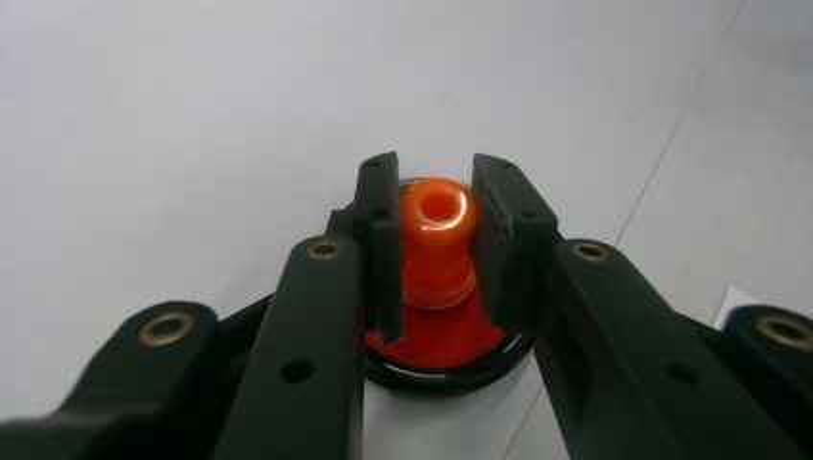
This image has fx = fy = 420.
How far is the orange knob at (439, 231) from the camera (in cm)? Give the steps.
True size: about 3.2 cm
Opposite edges: (439, 179), (439, 307)
Apparent size = 307 - 179 = 128 px
Distance from the camera = focal length * true size / apparent size = 420 * 3.2 / 128 = 10.5 cm
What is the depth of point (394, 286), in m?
0.079
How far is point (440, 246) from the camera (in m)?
0.097
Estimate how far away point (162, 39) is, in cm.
18.9
